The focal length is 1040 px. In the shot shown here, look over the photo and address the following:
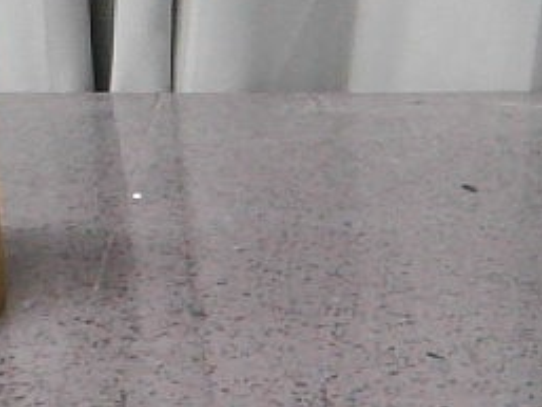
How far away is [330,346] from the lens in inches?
13.99

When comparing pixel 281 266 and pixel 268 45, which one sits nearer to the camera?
pixel 281 266

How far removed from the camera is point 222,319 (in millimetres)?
374

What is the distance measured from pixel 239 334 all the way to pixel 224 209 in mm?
125

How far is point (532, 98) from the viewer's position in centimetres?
67.3

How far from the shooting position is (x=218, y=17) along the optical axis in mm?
669

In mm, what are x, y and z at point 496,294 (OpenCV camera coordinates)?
(85, 34, 397)

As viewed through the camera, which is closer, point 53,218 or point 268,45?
point 53,218

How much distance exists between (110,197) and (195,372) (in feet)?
0.57

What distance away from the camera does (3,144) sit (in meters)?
0.57

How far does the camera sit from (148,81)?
0.68 meters

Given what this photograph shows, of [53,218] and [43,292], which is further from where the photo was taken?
[53,218]

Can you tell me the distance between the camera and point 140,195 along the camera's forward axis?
0.50 m

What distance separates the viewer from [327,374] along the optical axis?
338 mm

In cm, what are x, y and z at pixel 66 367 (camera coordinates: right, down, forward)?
(-6.7, 5.4, 33.8)

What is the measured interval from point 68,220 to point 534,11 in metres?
0.35

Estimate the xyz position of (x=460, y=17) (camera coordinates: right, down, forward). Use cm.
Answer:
(12.3, -12.1, 68.9)

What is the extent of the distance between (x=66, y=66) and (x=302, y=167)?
0.713 ft

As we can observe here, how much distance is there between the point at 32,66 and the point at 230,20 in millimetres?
134

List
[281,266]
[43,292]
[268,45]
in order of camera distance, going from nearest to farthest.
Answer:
1. [43,292]
2. [281,266]
3. [268,45]

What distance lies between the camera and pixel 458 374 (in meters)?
0.34

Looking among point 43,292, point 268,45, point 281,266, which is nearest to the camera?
point 43,292

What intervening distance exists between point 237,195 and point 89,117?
0.17 meters
